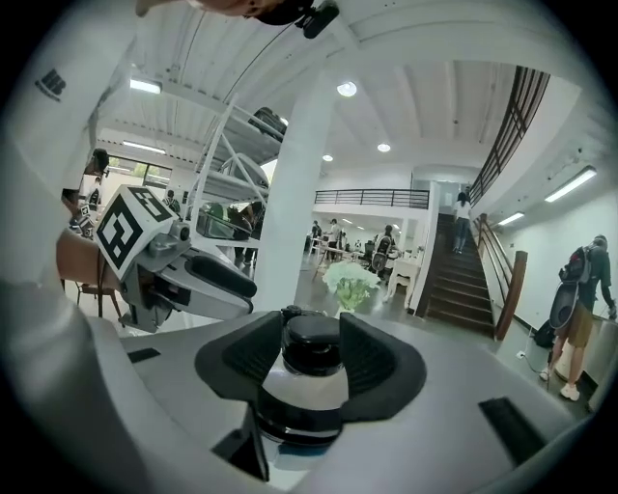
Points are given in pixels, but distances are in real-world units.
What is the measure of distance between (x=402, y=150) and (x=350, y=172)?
8.922 feet

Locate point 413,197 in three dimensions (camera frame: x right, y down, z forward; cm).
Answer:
(416.8, -180.0, 508.8)

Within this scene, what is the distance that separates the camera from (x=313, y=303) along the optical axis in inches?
81.53

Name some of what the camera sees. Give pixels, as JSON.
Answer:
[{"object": "black knob", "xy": [311, 348]}]

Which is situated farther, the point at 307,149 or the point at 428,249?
the point at 428,249

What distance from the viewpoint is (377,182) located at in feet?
19.95

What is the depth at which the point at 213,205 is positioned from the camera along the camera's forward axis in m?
0.89

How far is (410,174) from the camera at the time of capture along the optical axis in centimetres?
510.9

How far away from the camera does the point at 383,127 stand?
430.4 cm

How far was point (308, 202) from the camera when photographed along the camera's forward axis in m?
1.03

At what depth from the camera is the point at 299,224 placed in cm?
101.4

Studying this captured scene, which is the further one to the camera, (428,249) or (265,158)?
(428,249)

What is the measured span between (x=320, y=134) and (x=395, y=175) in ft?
20.24

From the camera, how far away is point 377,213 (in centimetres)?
603.3

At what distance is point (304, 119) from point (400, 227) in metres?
5.90

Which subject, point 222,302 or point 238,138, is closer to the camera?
point 222,302

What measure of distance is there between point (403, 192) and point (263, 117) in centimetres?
624.5

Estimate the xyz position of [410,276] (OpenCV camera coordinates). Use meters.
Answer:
(1.651, 0.576, 2.111)
